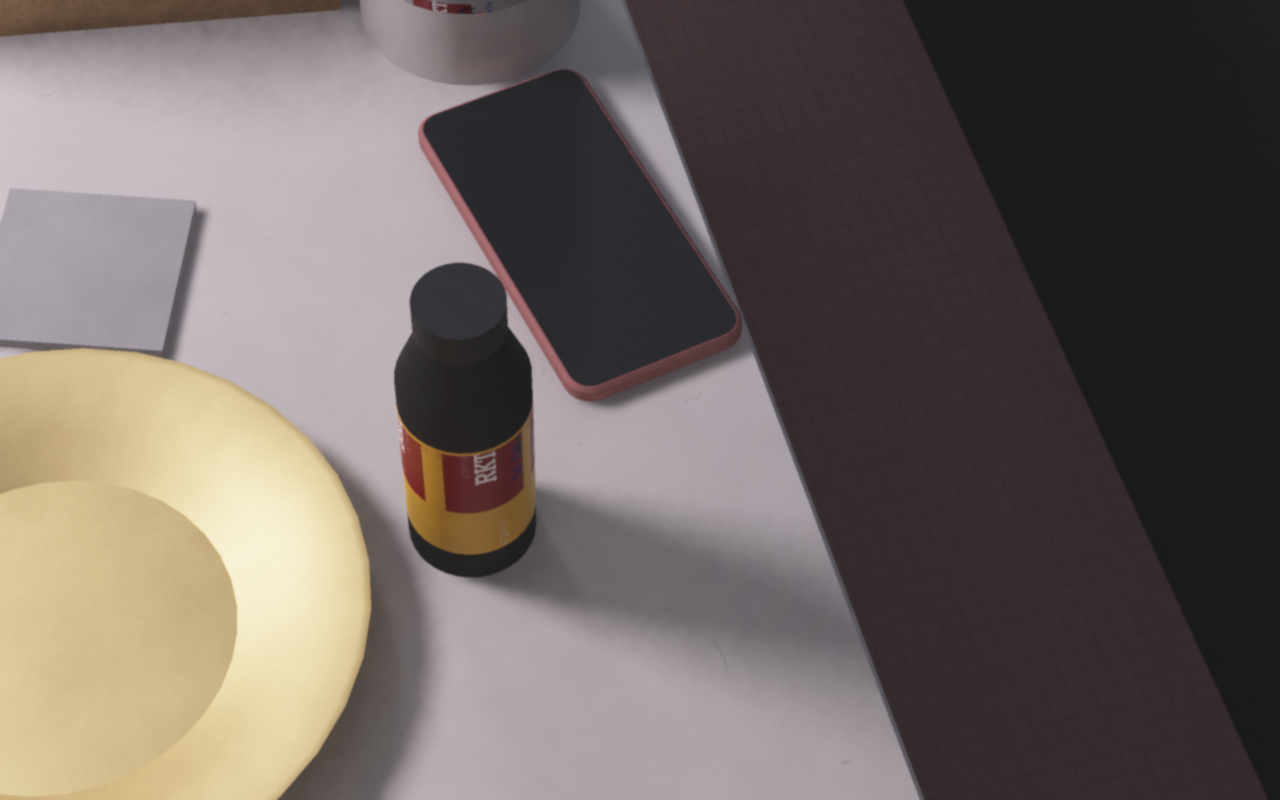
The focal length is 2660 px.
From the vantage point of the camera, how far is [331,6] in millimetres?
1061

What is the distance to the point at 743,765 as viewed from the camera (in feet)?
2.855

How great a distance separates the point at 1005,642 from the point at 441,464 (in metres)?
0.811

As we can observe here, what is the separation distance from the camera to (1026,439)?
1692 millimetres

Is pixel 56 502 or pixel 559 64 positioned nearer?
pixel 56 502

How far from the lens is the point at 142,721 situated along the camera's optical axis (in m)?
0.871

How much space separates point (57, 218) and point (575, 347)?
20.3 cm

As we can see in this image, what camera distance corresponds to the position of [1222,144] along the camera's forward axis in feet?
4.631

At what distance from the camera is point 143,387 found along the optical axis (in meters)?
0.934

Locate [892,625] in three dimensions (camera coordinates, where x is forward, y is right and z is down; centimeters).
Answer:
(161.1, 15.3, 13.6)

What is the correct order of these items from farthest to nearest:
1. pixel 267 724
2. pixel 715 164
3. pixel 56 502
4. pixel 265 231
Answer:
pixel 715 164 → pixel 265 231 → pixel 56 502 → pixel 267 724

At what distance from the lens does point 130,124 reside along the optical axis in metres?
1.026

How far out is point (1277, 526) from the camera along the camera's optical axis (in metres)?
1.448

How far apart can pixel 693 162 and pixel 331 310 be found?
0.868 metres

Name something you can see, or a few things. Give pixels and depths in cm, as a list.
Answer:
- phone [579,234]: 98.8 cm

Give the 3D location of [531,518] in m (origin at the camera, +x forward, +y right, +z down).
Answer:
(0.906, -0.037, 0.040)

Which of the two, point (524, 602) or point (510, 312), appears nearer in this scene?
point (524, 602)

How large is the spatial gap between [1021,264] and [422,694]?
96.7 cm
